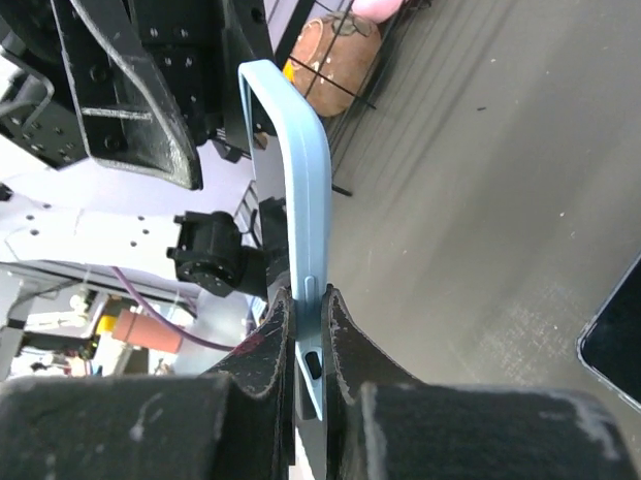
Prompt: In this picture, how far from the camera is the point at (319, 231), in centimeters? Round it.
Response: 12 centimeters

Prompt: Would the point at (612, 213) be more than 40 centimeters from the camera in this shot?
Response: no

Prompt: Can you tell how much farther the camera is from the point at (60, 328) than from the point at (168, 353), in centimeters? Round it.
Response: 33 centimeters

Prompt: Please tell me the depth of the point at (564, 290) as seen from the camera. Measure in centimeters. Round it.
Response: 24 centimeters

Prompt: Which lies at a shorter distance from the camera: the point at (97, 7) or the point at (384, 360)?
Response: the point at (384, 360)

